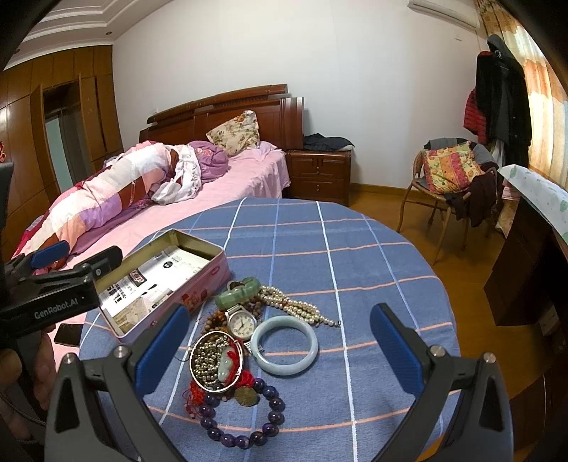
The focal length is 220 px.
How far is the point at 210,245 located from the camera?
0.33 meters

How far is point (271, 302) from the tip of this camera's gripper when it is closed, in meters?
0.15

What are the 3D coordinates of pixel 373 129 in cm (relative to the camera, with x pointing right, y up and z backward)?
(90.6, 105.5, -168.6)

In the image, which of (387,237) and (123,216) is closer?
(387,237)

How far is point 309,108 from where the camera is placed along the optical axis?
1748mm

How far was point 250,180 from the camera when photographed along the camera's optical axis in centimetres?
120.7

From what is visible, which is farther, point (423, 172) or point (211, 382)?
point (423, 172)

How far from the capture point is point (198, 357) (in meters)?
0.20

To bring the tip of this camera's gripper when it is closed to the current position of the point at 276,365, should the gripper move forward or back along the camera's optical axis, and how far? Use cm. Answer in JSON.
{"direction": "forward", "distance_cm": 6.8}

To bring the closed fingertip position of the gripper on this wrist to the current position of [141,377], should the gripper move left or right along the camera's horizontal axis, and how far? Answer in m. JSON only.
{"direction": "left", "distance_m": 0.050}

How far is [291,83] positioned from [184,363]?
2.17 m

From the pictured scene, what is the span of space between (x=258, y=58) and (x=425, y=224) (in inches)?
84.16

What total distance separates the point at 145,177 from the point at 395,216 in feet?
5.83

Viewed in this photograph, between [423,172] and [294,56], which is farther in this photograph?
[294,56]

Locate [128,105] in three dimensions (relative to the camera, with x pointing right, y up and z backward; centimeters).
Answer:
(-209.6, 193.2, -208.1)

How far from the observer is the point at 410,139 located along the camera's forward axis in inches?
63.41

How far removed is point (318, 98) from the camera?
5.458ft

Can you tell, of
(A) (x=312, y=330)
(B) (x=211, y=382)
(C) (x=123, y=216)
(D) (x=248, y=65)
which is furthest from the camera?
(D) (x=248, y=65)

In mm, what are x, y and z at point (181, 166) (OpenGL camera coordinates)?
(-544, 434, -1109)

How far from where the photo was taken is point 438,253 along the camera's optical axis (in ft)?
3.88

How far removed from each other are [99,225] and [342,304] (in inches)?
42.06

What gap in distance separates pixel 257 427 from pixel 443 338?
227 mm

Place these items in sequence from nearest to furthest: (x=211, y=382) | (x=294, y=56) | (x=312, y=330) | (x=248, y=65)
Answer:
1. (x=211, y=382)
2. (x=312, y=330)
3. (x=294, y=56)
4. (x=248, y=65)

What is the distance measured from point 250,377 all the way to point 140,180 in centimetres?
107.2

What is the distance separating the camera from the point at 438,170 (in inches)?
41.10

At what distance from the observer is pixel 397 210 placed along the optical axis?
5.565 feet

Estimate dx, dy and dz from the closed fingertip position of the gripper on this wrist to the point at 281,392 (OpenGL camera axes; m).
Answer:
(0.004, -0.112, -0.050)
